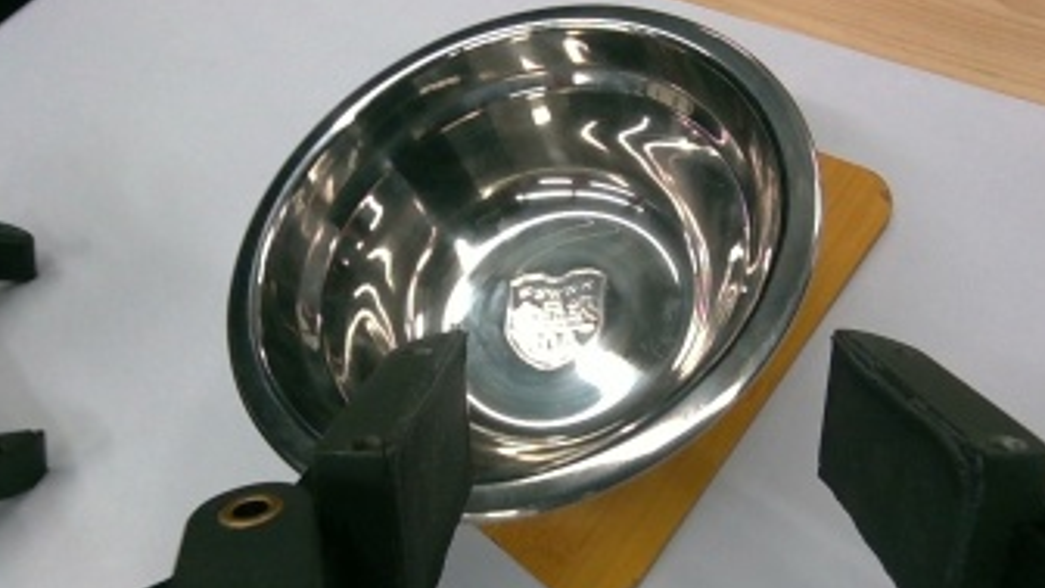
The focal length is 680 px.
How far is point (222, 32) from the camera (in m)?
0.318
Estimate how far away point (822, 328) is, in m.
0.174
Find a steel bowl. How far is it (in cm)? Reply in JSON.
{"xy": [536, 259], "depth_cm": 19.9}
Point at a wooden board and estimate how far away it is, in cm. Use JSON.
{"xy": [667, 511], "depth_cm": 15.9}
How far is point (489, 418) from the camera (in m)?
0.181
